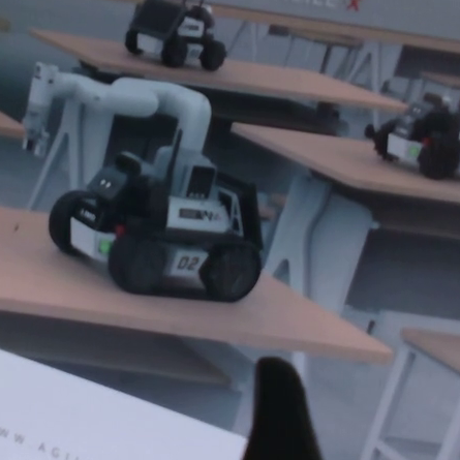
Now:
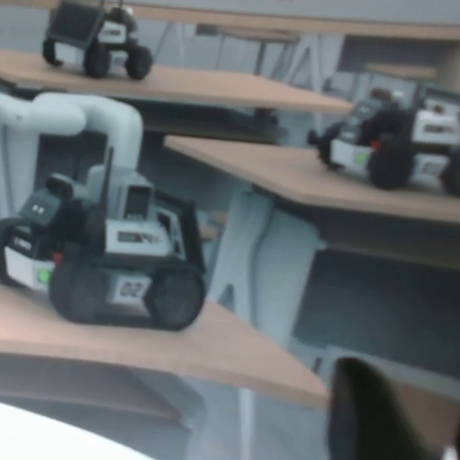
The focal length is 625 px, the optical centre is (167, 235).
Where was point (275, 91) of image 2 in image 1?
[338, 88]
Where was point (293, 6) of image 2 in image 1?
[357, 16]
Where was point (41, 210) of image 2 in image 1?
[108, 184]
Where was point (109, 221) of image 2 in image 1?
[172, 198]
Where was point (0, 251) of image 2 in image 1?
[66, 221]
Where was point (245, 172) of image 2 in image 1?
[304, 159]
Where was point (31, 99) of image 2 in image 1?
[110, 83]
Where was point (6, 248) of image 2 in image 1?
[72, 219]
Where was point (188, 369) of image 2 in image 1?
[237, 338]
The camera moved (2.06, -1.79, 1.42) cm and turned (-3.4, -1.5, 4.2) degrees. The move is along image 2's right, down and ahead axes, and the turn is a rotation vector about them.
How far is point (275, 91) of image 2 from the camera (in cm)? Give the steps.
Match in image 1: (338, 88)
Lens distortion: small
Without the rotation = (338, 88) rotated by (3.4, 1.5, -4.2) degrees = (346, 34)
Parallax in x = 346 − 275 = 71 px
Pixels from centre = 346 − 167 = 179 px
Depth = (focal length × move right − pixels from centre × move ahead) / parallax = (625 × 2.06 − 179 × 1.42) / 71 = (1287.5 − 254.18) / 71 = 1033.32 / 71 = 14.6 cm
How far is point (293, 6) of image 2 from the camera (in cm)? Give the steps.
Match in image 1: (357, 16)
Lens distortion: small
Without the rotation = (357, 16) rotated by (3.4, 1.5, -4.2) degrees = (361, -43)
Parallax in x = 361 − 293 = 68 px
Pixels from centre = 361 − 167 = 194 px
Depth = (focal length × move right − pixels from centre × move ahead) / parallax = (625 × 2.06 − 194 × 1.42) / 68 = (1287.5 − 275.48) / 68 = 1012.02 / 68 = 14.9 cm
